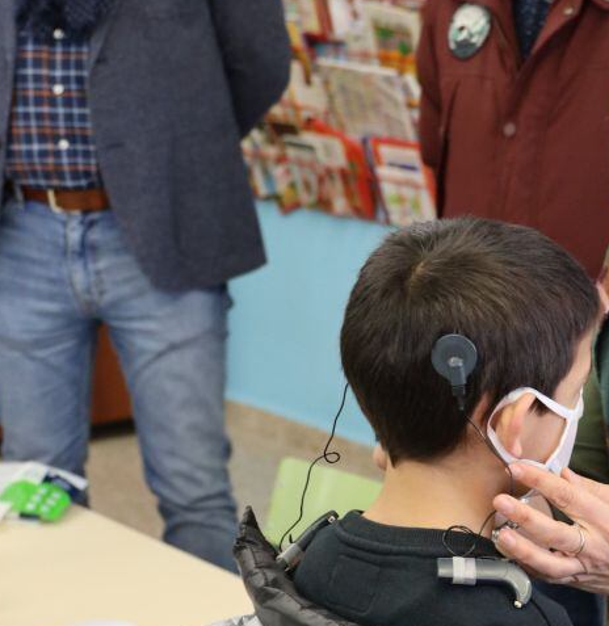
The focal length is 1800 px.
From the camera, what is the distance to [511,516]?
133 cm

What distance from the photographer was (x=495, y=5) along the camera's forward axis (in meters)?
2.73

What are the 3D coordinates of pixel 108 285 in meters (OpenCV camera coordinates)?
(-0.32, -0.05, 2.98)

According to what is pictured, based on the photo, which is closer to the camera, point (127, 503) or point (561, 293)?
point (561, 293)

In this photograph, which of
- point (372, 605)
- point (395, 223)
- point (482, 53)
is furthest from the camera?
point (395, 223)

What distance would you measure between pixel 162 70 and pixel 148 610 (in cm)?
112

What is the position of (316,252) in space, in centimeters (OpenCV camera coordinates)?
(3, -16, 486)

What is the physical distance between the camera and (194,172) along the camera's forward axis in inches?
119

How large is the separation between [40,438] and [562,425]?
5.76ft

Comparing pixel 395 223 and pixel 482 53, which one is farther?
pixel 395 223

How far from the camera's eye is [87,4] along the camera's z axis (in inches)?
115

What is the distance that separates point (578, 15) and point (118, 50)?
0.78m

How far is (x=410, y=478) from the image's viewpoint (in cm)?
141

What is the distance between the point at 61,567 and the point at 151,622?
249 mm

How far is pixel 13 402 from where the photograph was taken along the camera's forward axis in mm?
3047

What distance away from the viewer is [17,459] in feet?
10.2

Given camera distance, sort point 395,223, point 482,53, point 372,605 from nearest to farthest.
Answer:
1. point 372,605
2. point 482,53
3. point 395,223

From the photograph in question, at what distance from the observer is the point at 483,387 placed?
4.50 feet

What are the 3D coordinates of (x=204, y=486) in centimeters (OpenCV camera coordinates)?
(-17, 30, 307)

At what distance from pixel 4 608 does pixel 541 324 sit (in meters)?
1.03

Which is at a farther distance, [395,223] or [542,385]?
[395,223]

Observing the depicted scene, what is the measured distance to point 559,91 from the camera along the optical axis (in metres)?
2.64

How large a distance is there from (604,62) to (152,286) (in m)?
0.85
